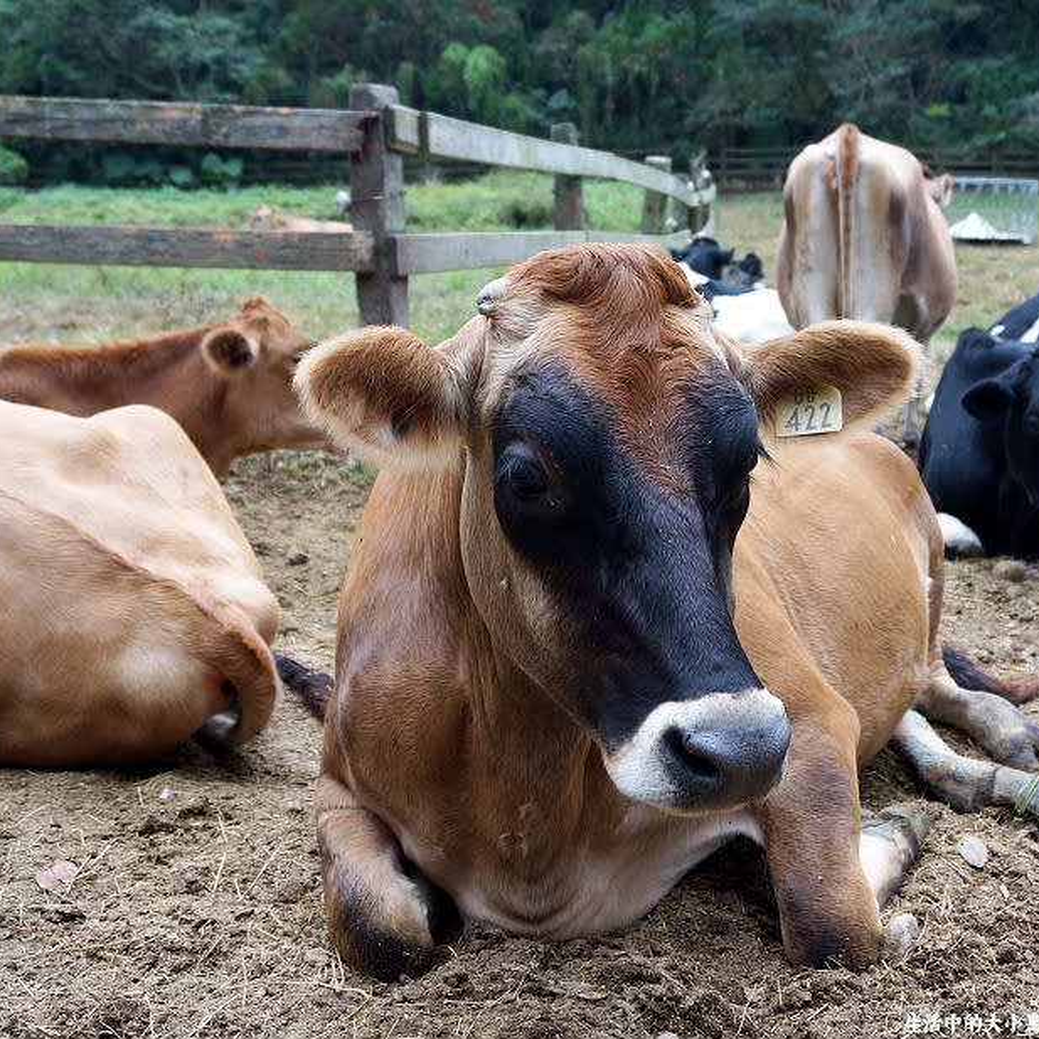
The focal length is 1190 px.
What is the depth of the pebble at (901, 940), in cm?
255.1
